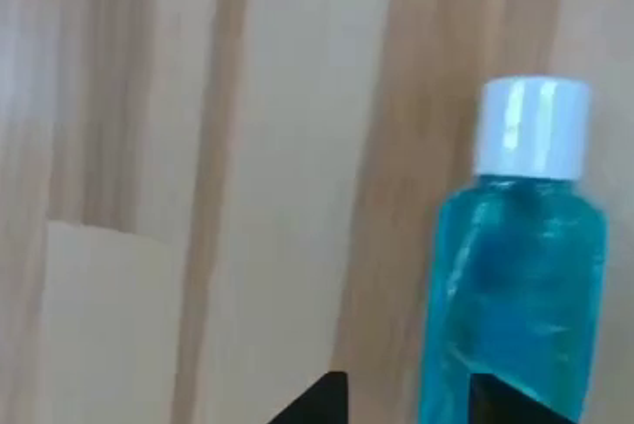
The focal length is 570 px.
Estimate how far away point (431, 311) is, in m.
0.133
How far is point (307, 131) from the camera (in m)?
0.142
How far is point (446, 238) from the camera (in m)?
0.127
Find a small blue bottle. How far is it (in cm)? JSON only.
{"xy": [516, 300], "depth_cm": 12.1}
